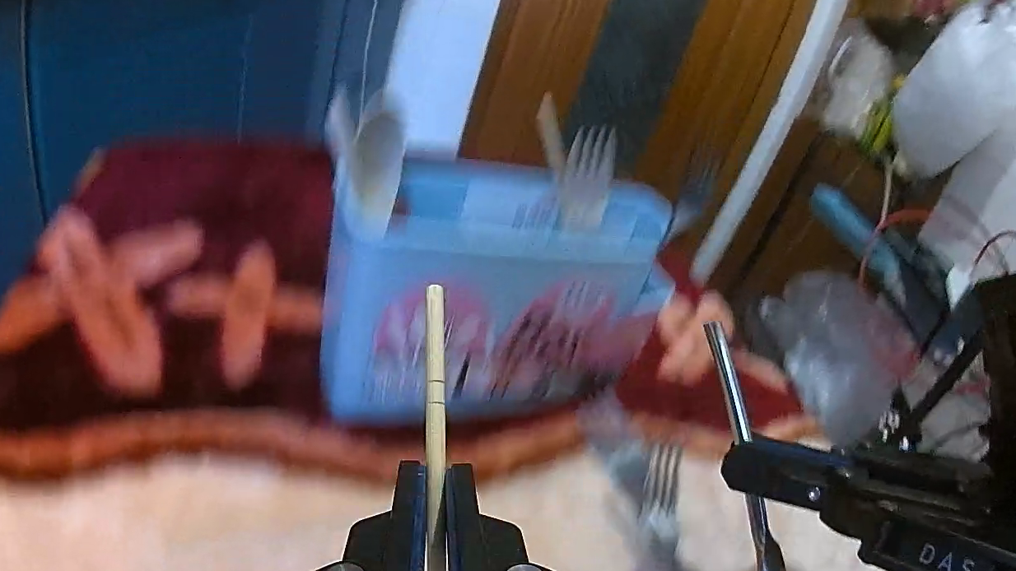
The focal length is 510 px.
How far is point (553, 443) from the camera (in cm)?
26.7
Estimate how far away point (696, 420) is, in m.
0.31
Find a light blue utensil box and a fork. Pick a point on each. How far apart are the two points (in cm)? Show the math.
Light blue utensil box: pixel (549, 310), depth ≈ 23.7 cm
Fork: pixel (590, 165), depth ≈ 25.1 cm
Offset in the image plane ≈ 8.4 cm
Depth offset = 25.1 - 23.7 = 1.4 cm
Straight-line distance = √(offset in the image plane² + depth offset²) = √(8.4² + 1.4²) = 8.5 cm
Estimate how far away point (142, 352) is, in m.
0.24
